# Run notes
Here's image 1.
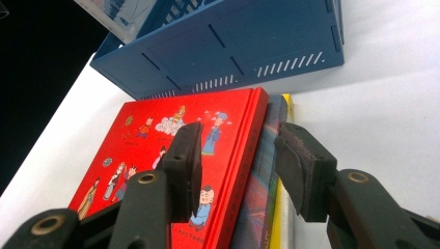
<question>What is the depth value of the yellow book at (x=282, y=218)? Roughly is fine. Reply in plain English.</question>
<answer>Its depth is about 0.13 m.</answer>
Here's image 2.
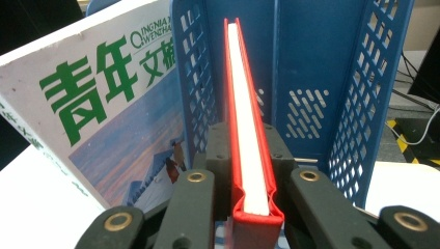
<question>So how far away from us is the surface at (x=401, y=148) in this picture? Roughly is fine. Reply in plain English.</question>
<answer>The surface at (x=401, y=148) sits about 1.18 m away.</answer>
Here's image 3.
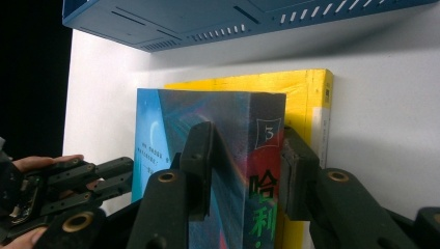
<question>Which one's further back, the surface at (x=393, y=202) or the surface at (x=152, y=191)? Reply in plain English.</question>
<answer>I think the surface at (x=393, y=202).</answer>
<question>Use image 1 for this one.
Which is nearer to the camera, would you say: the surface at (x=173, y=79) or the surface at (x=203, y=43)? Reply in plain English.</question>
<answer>The surface at (x=203, y=43) is the nearer one.</answer>
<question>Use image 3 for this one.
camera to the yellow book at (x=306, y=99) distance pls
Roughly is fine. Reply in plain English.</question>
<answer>It's about 0.12 m away.</answer>
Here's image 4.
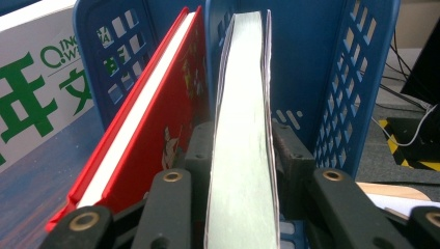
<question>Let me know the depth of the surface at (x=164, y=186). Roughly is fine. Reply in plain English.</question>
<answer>Maybe 0.06 m.</answer>
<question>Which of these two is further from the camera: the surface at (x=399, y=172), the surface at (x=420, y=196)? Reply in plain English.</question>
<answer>It would be the surface at (x=399, y=172).</answer>
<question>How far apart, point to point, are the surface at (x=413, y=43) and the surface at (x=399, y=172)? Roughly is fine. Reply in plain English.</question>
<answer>The distance is about 0.70 m.</answer>
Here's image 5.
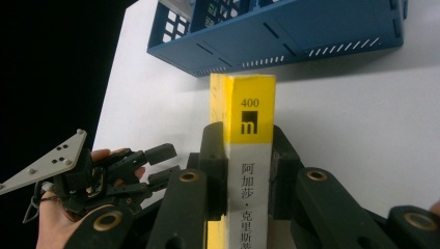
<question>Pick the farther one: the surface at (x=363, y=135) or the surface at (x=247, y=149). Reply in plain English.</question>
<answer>the surface at (x=363, y=135)</answer>
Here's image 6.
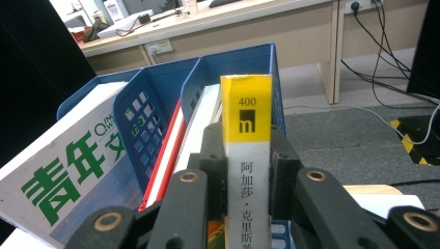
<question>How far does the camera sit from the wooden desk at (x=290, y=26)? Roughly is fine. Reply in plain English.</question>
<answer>Looks like 1.30 m.</answer>
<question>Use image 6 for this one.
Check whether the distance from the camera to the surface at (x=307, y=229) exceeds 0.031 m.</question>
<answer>yes</answer>
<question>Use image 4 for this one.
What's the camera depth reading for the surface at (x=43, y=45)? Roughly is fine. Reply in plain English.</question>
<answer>0.16 m.</answer>
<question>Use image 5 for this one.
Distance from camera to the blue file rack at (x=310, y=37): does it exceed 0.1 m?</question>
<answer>yes</answer>
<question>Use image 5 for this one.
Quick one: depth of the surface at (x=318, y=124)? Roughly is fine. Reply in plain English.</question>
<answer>Maybe 0.21 m.</answer>
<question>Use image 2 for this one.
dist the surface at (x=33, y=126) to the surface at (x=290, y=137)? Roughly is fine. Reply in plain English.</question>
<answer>Roughly 0.31 m.</answer>
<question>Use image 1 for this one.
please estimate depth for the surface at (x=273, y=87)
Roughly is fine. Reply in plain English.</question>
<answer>Somewhere near 0.21 m.</answer>
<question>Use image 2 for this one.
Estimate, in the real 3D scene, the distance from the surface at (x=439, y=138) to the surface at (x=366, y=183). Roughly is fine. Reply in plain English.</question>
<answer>It comes to 1.36 m.</answer>
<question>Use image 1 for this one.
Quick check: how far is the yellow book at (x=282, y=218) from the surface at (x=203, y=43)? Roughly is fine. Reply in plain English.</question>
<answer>About 0.15 m apart.</answer>
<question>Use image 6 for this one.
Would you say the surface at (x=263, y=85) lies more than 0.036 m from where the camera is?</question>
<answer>yes</answer>
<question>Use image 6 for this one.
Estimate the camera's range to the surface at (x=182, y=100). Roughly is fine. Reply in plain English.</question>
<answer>Approximately 0.21 m.</answer>
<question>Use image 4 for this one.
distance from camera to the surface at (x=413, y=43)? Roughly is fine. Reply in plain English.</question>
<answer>Estimated at 1.19 m.</answer>
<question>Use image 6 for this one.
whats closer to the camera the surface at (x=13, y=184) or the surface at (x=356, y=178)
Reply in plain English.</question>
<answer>The surface at (x=13, y=184) is nearer the lens.</answer>
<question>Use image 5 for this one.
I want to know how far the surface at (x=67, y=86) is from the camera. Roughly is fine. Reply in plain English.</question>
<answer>1.12 m from the camera.</answer>
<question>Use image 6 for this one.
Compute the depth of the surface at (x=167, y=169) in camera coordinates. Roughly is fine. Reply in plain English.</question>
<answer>Close to 0.17 m.</answer>
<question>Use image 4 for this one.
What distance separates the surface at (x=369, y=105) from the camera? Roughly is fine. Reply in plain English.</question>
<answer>Roughly 0.11 m.</answer>
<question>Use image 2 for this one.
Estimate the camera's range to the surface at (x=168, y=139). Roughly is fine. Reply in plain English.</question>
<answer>Depth: 0.27 m.</answer>
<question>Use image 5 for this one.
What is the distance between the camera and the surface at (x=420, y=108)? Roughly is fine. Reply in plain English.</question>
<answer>Looks like 0.17 m.</answer>
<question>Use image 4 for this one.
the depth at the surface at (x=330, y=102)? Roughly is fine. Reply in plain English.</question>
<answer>Maybe 0.20 m.</answer>
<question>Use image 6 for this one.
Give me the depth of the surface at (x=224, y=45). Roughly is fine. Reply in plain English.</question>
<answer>1.43 m or so.</answer>
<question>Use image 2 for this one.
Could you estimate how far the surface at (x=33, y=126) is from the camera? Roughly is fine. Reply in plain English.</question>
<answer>0.15 m.</answer>
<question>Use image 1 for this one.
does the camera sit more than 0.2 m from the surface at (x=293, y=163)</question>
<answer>no</answer>
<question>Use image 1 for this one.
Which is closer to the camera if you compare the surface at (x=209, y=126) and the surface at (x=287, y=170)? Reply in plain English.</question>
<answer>The surface at (x=287, y=170) is closer to the camera.</answer>
